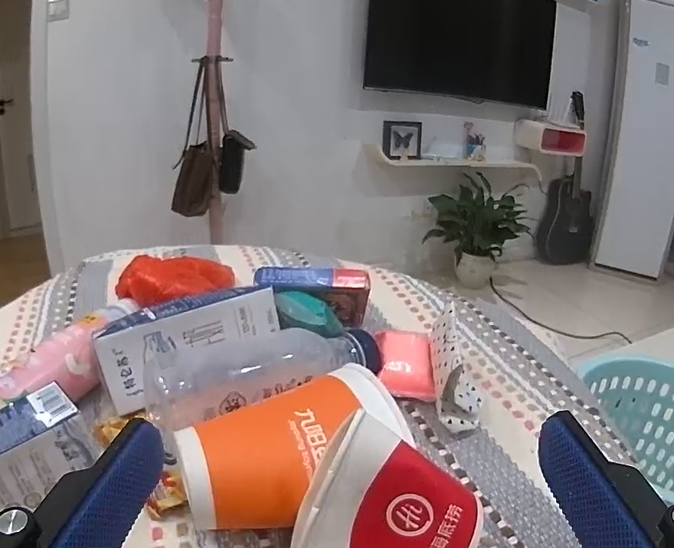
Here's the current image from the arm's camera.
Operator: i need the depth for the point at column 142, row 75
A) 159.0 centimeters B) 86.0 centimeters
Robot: A
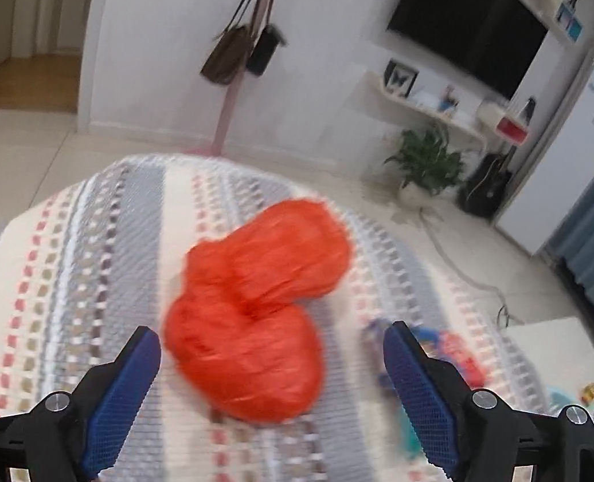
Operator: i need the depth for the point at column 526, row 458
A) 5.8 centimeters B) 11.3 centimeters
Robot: A
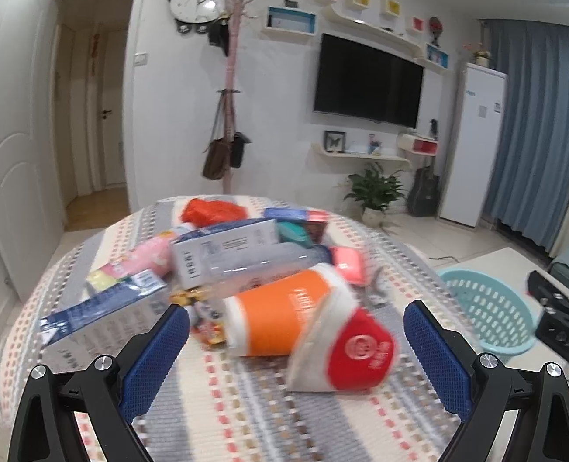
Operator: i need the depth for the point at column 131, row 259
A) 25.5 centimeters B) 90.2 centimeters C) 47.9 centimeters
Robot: A
